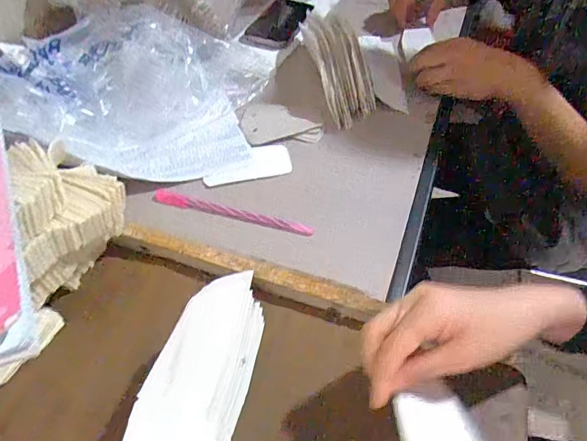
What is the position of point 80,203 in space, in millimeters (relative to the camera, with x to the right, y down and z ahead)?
(-182, -15, 375)

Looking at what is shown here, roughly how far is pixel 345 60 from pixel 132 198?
315 mm

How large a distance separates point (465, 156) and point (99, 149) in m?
0.49

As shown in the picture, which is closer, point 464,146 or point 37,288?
point 37,288

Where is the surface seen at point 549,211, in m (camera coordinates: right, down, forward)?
(0.426, -0.015, 0.643)

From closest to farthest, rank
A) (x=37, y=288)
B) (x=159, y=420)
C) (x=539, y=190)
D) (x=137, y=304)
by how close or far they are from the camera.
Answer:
(x=159, y=420)
(x=37, y=288)
(x=137, y=304)
(x=539, y=190)

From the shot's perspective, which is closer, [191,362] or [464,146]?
[191,362]

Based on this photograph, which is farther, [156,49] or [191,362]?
[156,49]

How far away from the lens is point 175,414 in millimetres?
290

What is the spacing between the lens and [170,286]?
419 mm

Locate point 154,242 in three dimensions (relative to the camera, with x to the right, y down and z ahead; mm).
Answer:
(-138, 22, 429)

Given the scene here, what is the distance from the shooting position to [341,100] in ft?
1.78

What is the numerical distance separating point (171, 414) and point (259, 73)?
1.524 feet

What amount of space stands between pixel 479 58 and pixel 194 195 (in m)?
0.42

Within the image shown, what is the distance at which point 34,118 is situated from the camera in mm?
461

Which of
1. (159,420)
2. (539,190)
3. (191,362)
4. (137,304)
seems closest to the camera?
(159,420)

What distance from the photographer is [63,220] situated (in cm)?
35.9

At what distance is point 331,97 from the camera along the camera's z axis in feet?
1.76

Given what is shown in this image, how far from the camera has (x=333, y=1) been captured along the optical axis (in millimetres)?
793

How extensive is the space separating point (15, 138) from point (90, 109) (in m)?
0.14

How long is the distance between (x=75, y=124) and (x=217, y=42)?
0.713ft

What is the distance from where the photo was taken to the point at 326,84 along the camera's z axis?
535mm

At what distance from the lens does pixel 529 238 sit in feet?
2.25
